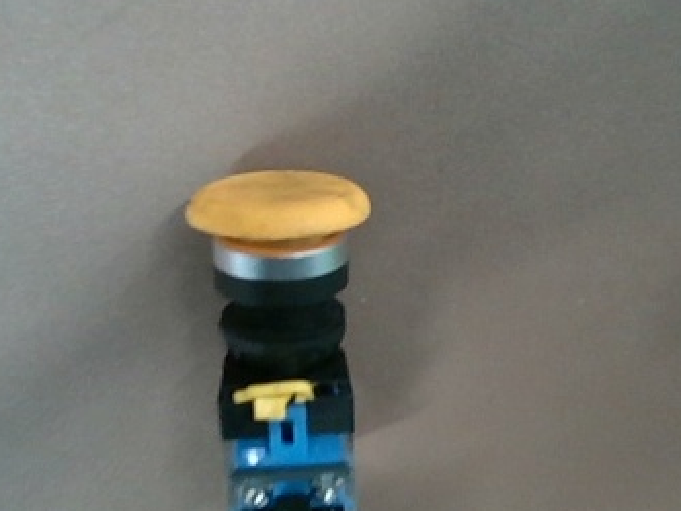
What's the length of the vector from the point at column 626, row 198 to the button at column 279, row 343?
Answer:
9.3 cm
Need depth of the button at column 279, row 343 from the camera.
Answer:
16.4 cm
Tell me which of the point at column 675, row 483 and the point at column 673, row 179 sits nearer to the lens.
Answer:
The point at column 673, row 179
Compute the depth of the point at column 626, row 198 in camera coordinates.
Answer:
19.4 cm
Work out how far the point at column 380, row 228 is from the camera's viewpoint.
Answer:
19.2 cm
